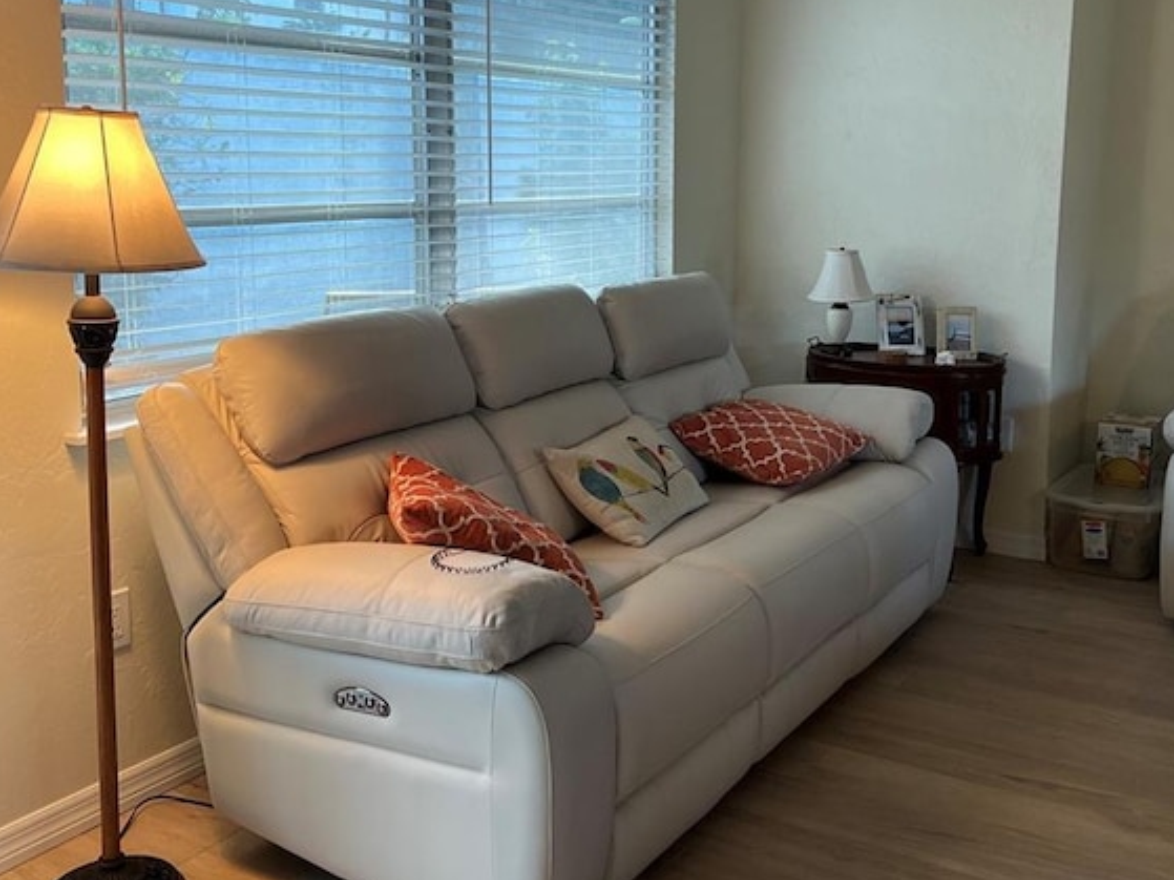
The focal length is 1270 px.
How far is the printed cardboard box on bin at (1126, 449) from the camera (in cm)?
431.6
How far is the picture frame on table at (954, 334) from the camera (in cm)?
424.2
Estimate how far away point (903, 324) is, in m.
4.316
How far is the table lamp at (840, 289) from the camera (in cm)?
420.7
